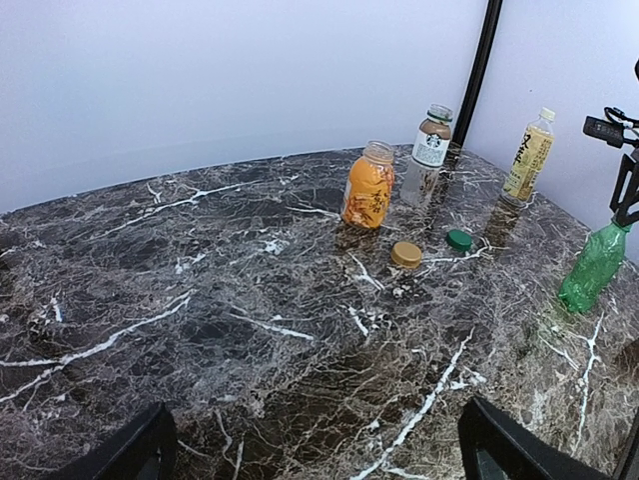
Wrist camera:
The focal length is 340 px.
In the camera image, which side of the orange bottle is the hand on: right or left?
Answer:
left
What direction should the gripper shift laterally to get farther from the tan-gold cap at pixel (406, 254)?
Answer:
left
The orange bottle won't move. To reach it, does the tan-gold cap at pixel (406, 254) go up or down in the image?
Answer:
up
